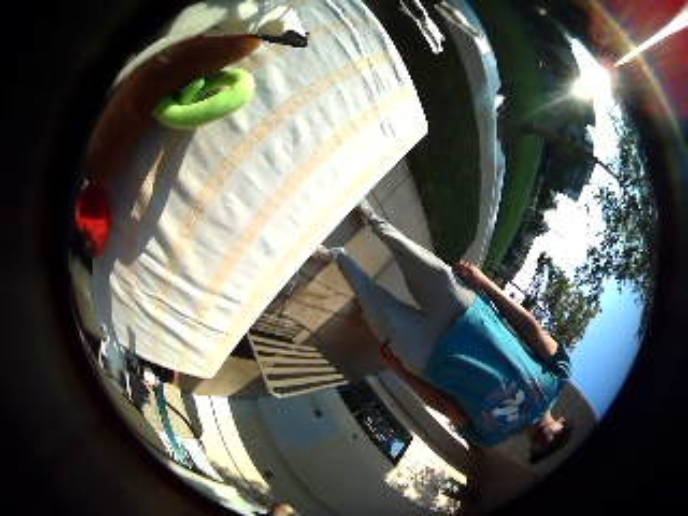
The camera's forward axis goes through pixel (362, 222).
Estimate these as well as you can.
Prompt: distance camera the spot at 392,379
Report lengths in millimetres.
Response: about 4416 mm

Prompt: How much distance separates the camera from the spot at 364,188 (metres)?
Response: about 0.230 m

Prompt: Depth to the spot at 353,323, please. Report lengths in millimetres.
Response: about 1975 mm

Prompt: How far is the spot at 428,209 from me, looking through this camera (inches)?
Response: about 65.4 in

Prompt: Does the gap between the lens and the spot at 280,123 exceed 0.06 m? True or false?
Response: true

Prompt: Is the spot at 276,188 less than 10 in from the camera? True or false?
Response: true

